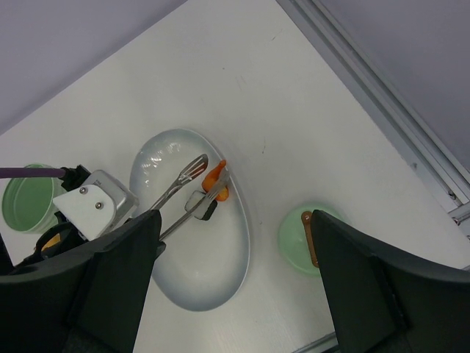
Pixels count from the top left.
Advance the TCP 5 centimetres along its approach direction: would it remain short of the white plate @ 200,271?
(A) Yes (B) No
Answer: (A) Yes
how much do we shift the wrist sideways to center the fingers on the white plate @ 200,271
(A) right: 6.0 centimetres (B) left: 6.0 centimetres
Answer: (B) left: 6.0 centimetres
